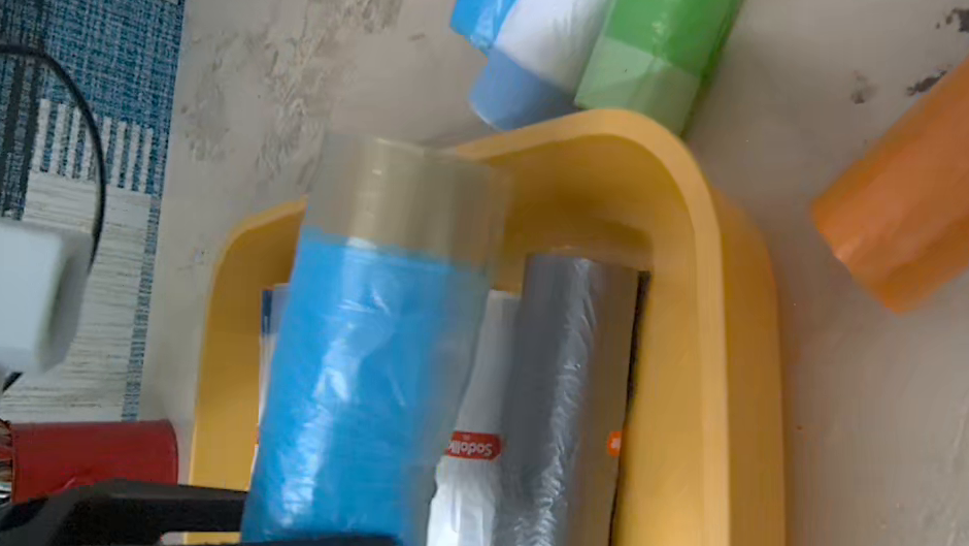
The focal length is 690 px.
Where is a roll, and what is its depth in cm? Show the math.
Position in the image: (359, 400)
Endpoints: (260, 428), (436, 466)
Apparent size = sqrt((436 - 260)^2 + (466 - 428)^2) = 180 px
True size ≈ 4.8 cm
Distance from the camera = focal length * true size / apparent size = 690 * 4.8 / 180 = 18.4 cm
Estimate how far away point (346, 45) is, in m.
0.495
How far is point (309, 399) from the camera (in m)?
0.183
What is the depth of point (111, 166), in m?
0.760
